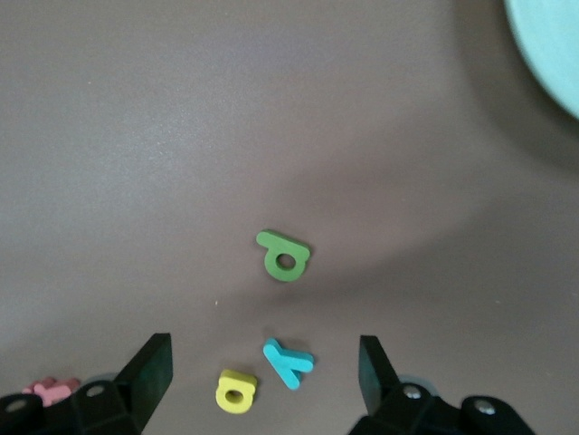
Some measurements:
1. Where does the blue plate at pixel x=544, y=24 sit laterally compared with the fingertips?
Right: 132 mm
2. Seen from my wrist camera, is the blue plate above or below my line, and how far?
Up: 151 mm
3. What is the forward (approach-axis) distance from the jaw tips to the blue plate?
Roughly 19 mm
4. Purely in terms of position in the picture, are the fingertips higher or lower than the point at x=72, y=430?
Higher
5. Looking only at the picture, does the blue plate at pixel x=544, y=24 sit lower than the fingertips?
No
